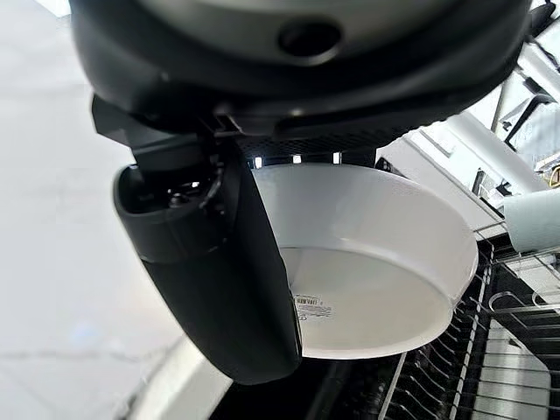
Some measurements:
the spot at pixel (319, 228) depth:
11.3cm
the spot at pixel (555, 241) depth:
30.7cm
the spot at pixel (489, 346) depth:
43.7cm
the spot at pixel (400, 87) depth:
4.6cm
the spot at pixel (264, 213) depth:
7.0cm
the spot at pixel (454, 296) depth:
12.6cm
